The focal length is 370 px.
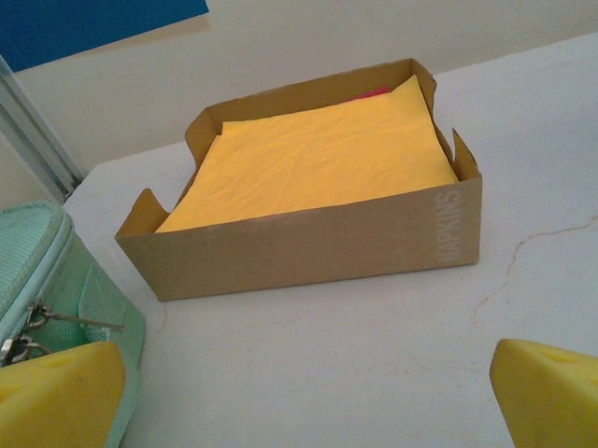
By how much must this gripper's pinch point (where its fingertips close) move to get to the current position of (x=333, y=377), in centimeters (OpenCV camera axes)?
(1.5, 3.9, 8.3)

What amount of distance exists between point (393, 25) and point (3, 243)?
1.428 feet

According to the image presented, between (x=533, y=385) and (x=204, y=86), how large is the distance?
1.538ft

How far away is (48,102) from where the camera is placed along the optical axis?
0.464 metres

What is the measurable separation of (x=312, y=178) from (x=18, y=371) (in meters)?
0.217

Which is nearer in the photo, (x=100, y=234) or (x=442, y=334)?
(x=442, y=334)

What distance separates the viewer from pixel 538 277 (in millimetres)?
190

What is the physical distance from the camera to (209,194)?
0.958 feet

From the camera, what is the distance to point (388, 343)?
0.600ft

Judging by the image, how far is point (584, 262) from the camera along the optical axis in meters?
0.190

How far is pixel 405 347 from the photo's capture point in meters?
0.179

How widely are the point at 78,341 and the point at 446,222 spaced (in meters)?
0.179

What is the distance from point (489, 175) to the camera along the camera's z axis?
10.45 inches

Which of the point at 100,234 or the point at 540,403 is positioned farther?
the point at 100,234

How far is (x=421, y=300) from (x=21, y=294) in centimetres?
18.3

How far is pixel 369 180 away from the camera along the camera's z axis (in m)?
0.249

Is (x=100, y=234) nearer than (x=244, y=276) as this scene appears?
No

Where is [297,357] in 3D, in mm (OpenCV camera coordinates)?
(-1, 70, 190)

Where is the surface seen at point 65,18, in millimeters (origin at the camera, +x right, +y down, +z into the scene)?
(-263, -231, 410)

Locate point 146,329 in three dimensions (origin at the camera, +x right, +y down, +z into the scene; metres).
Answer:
(-0.097, 0.068, 0.232)

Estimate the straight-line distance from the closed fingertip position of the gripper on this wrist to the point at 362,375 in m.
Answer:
0.092

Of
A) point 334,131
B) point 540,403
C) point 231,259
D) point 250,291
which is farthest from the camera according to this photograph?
point 334,131

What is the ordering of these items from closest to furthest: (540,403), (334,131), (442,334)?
1. (540,403)
2. (442,334)
3. (334,131)

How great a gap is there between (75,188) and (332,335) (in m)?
0.474

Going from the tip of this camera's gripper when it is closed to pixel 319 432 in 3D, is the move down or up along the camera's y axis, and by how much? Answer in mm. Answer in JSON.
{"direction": "down", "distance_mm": 56}

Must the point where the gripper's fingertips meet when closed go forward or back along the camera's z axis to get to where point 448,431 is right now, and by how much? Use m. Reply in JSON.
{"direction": "forward", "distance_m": 0.052}

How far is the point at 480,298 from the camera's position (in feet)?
0.621
